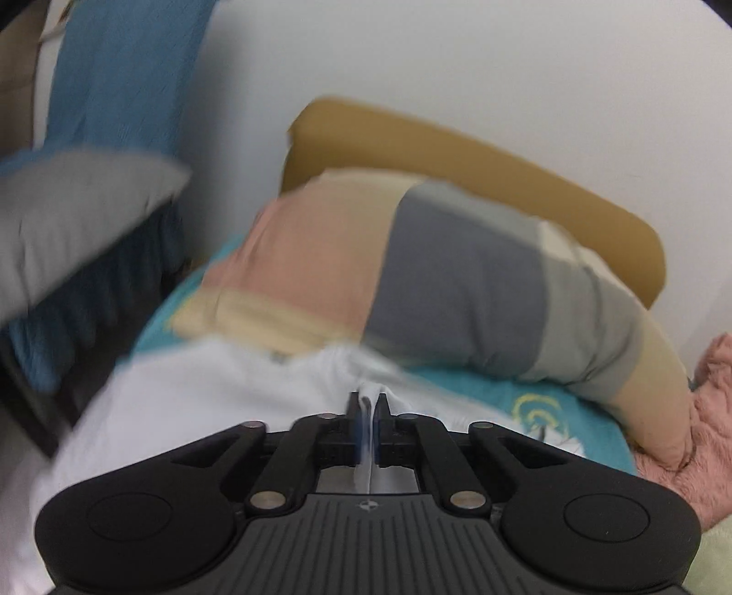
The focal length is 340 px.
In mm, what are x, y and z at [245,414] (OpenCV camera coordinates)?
(-71, 55, 181)

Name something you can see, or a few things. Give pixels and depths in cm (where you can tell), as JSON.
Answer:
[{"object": "pink fluffy cloth", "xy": [705, 412]}, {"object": "grey cushion", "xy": [78, 220]}, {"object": "T-shirt", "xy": [206, 403], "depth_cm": 18.2}, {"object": "mustard headboard", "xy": [503, 170], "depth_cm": 51.3}]

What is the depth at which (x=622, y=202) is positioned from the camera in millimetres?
578

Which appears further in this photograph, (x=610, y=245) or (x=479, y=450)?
(x=610, y=245)

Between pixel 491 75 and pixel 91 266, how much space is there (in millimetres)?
792

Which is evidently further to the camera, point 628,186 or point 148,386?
point 628,186

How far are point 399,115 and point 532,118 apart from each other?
0.901ft

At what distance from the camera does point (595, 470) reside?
6.1cm

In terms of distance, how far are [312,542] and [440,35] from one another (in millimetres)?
739

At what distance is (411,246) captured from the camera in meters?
0.285

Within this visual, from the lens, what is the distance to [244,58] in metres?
0.553

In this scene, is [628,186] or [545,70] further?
[628,186]

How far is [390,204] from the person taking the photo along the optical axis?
30.5 cm

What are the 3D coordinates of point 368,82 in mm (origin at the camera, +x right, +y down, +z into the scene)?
(-3, -468, 559)

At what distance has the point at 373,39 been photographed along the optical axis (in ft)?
1.657

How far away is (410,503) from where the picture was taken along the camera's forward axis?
60mm

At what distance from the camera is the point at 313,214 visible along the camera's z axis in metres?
0.297

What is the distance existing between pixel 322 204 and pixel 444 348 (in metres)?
0.170
